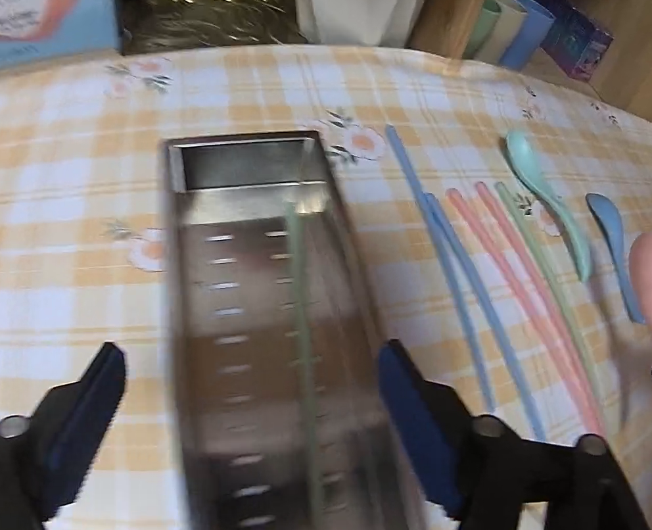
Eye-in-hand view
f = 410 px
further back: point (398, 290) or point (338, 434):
point (398, 290)
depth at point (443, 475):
72mm
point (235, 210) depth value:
249mm
